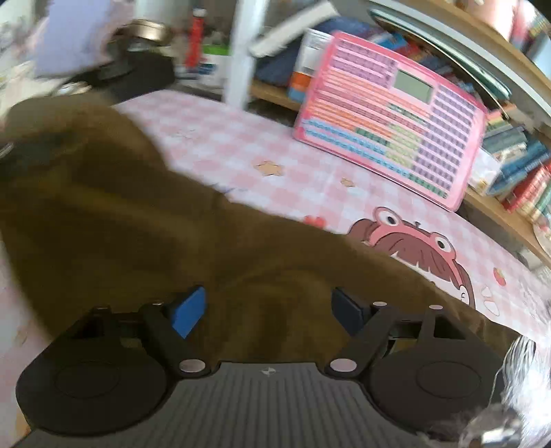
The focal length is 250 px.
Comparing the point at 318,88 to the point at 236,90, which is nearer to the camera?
the point at 318,88

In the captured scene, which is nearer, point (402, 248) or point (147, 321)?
point (147, 321)

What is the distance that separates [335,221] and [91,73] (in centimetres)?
49.3

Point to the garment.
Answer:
(145, 241)

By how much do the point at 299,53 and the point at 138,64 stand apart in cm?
32.2

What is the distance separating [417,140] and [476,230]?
0.183m

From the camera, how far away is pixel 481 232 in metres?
0.329

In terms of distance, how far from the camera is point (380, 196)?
1.008 feet

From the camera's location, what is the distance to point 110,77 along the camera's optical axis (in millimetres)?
348

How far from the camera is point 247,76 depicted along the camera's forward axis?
417 millimetres

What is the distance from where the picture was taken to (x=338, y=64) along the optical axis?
34.0 cm

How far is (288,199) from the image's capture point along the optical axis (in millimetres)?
259

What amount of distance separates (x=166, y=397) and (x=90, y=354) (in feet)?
0.089

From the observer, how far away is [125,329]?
7.3cm

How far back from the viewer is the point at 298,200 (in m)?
0.262

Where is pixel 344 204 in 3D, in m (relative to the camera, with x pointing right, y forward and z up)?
(0.087, 0.276, 0.027)

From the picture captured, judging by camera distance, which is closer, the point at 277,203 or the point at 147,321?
the point at 147,321

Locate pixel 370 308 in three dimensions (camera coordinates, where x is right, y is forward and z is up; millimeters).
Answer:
(40, 90, -30)
